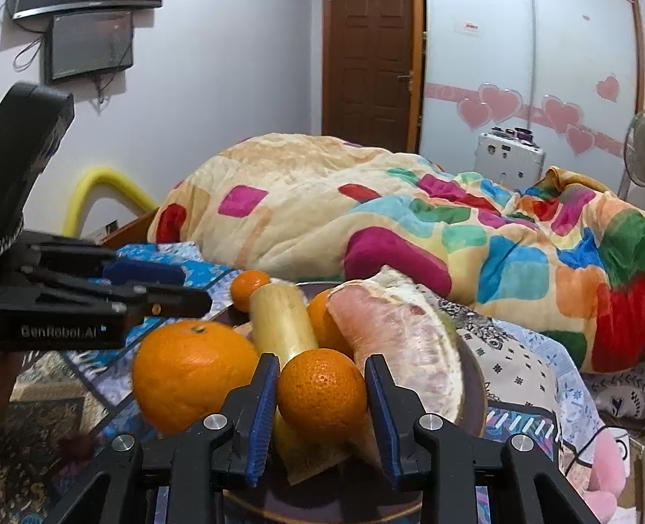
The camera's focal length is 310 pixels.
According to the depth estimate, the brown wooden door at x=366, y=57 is 2.2 m from the camera.
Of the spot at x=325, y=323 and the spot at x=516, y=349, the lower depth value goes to the spot at x=325, y=323.
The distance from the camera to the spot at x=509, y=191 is 0.9 m.
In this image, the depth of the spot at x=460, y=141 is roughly 1.7 m.
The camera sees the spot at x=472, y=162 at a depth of 1.7 m.
